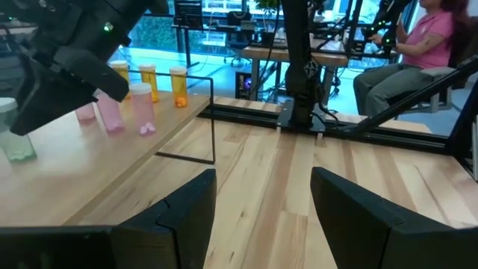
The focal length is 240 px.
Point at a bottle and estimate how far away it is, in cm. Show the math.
Position in the image: (140, 90)
Edges: (140, 84), (145, 135)
Span in pixels = sqrt((145 - 140)^2 + (135 - 84)^2) = 51 px
Actual span: about 6.4 cm
Distance from the camera = focal length * actual span / span in pixels = 240 * 6.4 / 51 = 30.1 cm
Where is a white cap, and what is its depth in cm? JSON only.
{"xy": [9, 104], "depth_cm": 22.5}
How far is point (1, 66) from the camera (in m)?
2.541
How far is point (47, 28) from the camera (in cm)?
22.0
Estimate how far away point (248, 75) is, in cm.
260.2
